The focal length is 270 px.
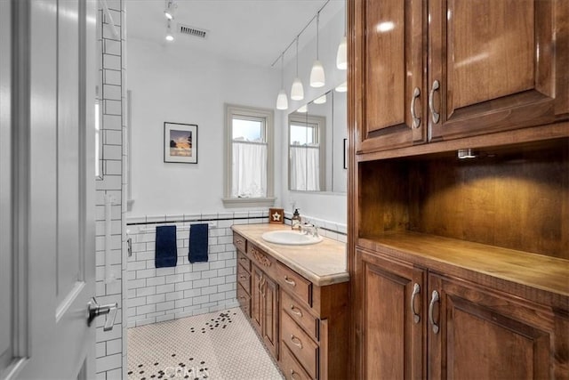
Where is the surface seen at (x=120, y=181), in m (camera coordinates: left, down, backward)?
(0.93, -0.05, -1.55)

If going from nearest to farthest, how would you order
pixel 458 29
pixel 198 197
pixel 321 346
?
pixel 458 29
pixel 321 346
pixel 198 197

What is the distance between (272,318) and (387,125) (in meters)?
1.59

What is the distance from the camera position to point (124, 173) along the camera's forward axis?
62.1 inches

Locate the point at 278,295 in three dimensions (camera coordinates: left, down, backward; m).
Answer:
(0.04, 0.75, -1.94)

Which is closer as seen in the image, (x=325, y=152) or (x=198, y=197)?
(x=325, y=152)

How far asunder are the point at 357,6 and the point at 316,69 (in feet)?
3.02

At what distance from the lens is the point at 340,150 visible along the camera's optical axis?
2.23 m

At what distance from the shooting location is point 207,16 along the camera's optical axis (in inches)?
91.7

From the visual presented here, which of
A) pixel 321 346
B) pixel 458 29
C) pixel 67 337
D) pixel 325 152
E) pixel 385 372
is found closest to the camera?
pixel 67 337

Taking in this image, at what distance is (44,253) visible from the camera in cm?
48

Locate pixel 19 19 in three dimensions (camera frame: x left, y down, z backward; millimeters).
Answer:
(393, -253, -404)

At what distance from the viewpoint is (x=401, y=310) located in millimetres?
1113

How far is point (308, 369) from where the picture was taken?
152 centimetres

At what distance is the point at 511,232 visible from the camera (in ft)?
3.70

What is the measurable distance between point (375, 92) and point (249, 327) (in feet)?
7.80

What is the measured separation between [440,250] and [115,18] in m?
2.04

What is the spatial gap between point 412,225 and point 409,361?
0.71 m

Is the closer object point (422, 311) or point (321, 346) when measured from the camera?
point (422, 311)

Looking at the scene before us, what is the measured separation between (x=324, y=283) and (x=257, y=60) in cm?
265

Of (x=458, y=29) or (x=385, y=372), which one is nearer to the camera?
(x=458, y=29)

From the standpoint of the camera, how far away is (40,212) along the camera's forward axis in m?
0.46

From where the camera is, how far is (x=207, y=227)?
292cm
